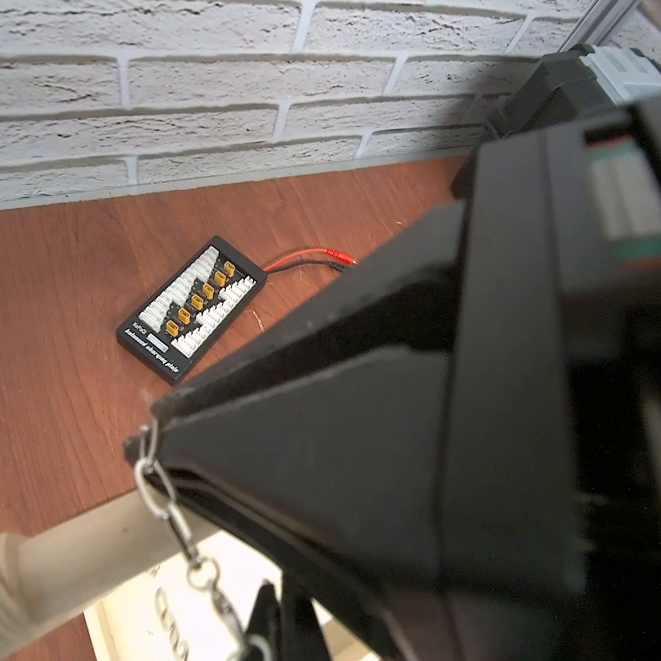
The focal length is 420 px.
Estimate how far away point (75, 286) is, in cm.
38.6
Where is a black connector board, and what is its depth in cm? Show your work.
Location: (193, 307)
Endpoints: (142, 361), (240, 253)
Span in pixels = sqrt((240 - 142)^2 + (361 - 253)^2) = 146 px
True span: about 14.2 cm
Depth = focal length * true span / span in pixels = 420 * 14.2 / 146 = 40.8 cm
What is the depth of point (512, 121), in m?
0.471
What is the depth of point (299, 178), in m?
0.515
